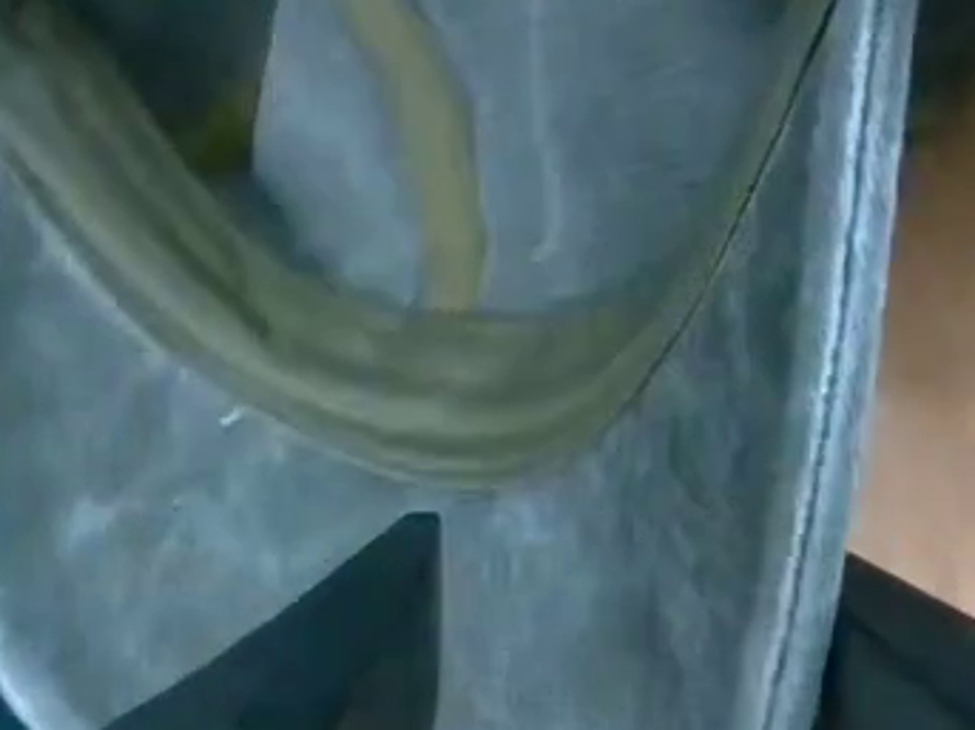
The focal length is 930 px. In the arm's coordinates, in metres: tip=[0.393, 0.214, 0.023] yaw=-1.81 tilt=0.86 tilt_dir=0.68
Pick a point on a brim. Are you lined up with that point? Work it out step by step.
Brim: pixel (564, 478)
Spot straight below the gripper: (610, 566)
Offset right in the image ≈ 0.006 m (measured parallel to the ground, though from here the point appears left of the landing spot)
Offset up in the image ≈ 0.010 m
Image right, in the arm's axes = (cos(yaw), sin(yaw)) = (cos(-1.81), sin(-1.81)) = (-0.237, -0.972)
Image up, in the arm's axes = (-sin(yaw), cos(yaw)) = (0.972, -0.237)
Move = offset right × image right + offset up × image up = 0.006 × (-0.237, -0.972) + 0.010 × (0.972, -0.237) = (0.008, -0.008) m
Goal = tip + move = (0.393, 0.214) + (0.008, -0.008) = (0.401, 0.206) m
Length of the move = √(0.008² + (-0.008)²) = 0.011 m
Lined up (within 0.02 m)? 0.011 < 0.02, so yes
